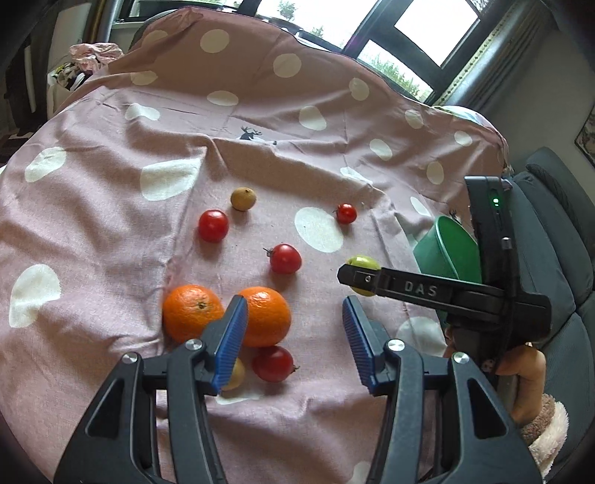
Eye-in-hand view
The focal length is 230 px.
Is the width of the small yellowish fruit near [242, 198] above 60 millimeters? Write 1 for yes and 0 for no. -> 0
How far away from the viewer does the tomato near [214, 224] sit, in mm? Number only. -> 189
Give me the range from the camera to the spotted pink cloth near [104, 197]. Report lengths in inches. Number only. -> 6.3
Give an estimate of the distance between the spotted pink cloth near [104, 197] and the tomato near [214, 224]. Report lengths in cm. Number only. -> 12.4
